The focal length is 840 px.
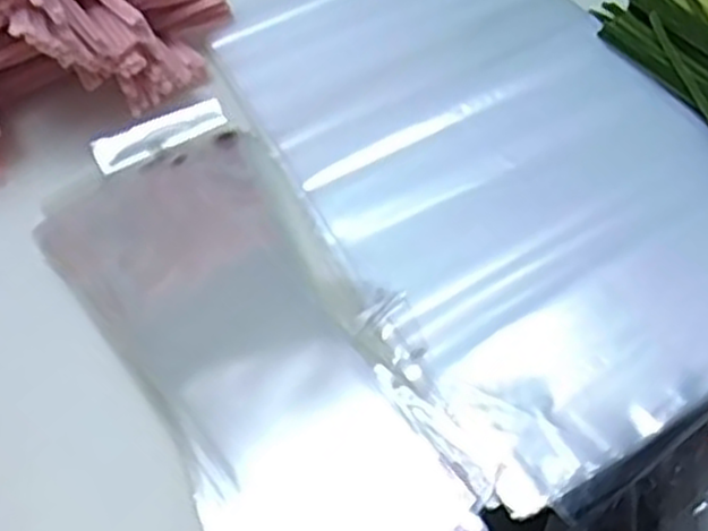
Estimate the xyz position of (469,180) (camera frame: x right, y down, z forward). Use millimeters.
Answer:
(96, -69, 682)

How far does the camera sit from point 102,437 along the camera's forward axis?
78.7cm

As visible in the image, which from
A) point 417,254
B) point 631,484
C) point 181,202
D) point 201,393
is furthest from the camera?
point 181,202

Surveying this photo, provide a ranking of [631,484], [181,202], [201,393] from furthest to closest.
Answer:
[181,202]
[201,393]
[631,484]

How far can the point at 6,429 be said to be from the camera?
78.4 centimetres

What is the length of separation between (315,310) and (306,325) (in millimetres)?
13

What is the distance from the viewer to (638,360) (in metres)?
0.557

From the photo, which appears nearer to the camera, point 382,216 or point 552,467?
point 552,467

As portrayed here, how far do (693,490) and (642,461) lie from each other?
0.278ft

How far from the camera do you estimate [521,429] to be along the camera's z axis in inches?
21.22

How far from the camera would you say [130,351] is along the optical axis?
63.6 centimetres

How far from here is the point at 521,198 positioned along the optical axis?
2.135ft

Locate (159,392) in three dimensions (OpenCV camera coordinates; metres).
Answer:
(-0.123, 0.085, 0.605)

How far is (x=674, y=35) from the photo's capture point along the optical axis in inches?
27.78

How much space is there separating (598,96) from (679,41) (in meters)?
0.093

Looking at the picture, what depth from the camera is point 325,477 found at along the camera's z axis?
539 mm

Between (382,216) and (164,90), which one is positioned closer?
(382,216)

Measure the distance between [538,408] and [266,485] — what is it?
17.7cm

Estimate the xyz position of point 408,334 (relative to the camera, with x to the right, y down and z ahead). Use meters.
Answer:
(0.040, 0.048, 0.592)

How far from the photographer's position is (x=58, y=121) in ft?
2.700

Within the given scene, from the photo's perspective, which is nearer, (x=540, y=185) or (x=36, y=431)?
(x=540, y=185)

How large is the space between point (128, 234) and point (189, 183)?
6.4 centimetres

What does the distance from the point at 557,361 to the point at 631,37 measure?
1.067ft
